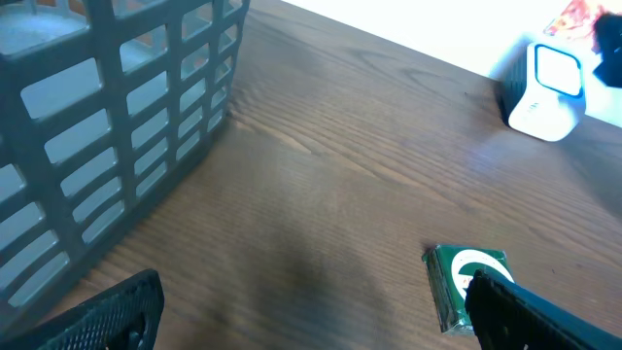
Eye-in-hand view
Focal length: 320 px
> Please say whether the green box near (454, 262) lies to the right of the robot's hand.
yes
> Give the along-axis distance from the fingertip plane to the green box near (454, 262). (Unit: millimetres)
121 millimetres
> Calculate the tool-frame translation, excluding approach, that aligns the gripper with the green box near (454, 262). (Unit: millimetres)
110 millimetres right, 97 millimetres down
